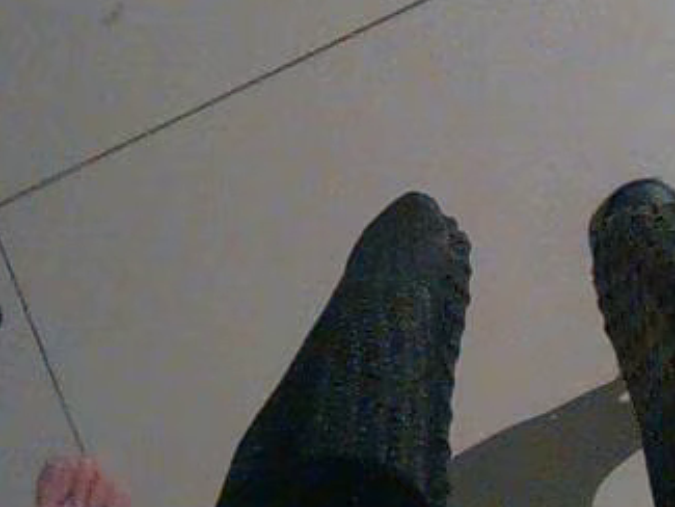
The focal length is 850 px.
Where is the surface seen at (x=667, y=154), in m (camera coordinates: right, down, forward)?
(0.238, -0.070, 0.582)

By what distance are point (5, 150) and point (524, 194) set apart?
43.8cm

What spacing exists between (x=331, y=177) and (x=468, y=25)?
0.515ft

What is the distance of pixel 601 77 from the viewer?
0.60 metres

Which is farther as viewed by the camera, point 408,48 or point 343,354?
point 408,48

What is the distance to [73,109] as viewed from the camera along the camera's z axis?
0.73 m

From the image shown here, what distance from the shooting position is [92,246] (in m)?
0.73

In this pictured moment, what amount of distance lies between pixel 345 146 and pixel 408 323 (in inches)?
23.16

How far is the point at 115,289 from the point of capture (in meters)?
0.73

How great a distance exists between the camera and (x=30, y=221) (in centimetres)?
75.2

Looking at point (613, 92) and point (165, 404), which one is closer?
point (613, 92)

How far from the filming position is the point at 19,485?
0.77 metres

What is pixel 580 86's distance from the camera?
60.1 centimetres

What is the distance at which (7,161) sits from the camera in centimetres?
75.3

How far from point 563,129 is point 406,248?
551 mm

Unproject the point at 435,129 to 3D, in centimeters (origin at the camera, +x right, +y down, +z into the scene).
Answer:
(7.4, -9.3, 63.5)

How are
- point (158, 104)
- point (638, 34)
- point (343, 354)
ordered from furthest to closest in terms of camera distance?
point (158, 104)
point (638, 34)
point (343, 354)

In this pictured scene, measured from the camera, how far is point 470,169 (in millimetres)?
629

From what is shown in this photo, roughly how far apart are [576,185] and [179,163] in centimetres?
31.5

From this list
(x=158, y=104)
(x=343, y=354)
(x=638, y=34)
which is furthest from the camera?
(x=158, y=104)

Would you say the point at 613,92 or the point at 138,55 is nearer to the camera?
the point at 613,92

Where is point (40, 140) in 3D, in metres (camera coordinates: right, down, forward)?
(-0.244, -0.096, 0.742)

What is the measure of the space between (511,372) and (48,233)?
1.310 ft
